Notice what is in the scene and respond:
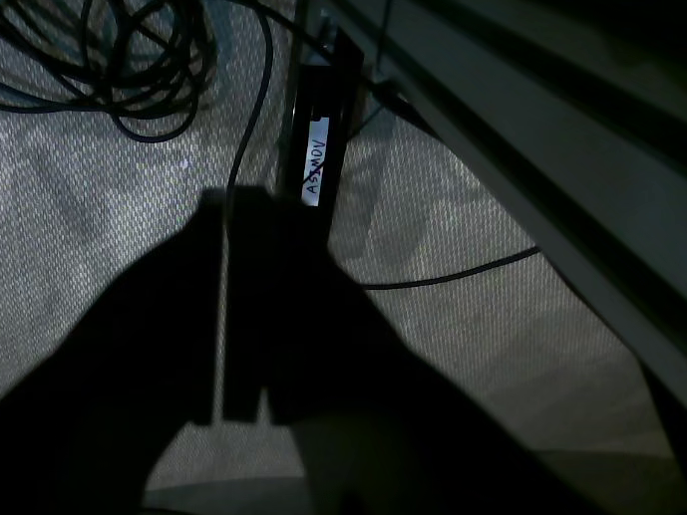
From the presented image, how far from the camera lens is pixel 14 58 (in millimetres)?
585

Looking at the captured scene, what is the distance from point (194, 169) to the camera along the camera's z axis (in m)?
0.684

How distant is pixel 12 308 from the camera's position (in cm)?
74.9

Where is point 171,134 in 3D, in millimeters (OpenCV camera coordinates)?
(-220, -157, 671)

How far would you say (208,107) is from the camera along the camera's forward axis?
650 millimetres

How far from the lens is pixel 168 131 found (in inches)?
26.41

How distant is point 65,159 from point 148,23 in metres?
0.197

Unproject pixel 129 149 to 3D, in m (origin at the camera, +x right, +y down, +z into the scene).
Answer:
(-0.270, -0.136, 0.652)

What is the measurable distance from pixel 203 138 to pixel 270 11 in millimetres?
167

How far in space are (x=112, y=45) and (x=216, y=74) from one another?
12.8 cm

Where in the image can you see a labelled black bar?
[319, 155]

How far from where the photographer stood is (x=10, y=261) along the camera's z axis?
0.706 meters

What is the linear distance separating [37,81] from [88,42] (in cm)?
8.0

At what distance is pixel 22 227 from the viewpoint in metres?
0.680

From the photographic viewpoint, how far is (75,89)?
2.041 feet
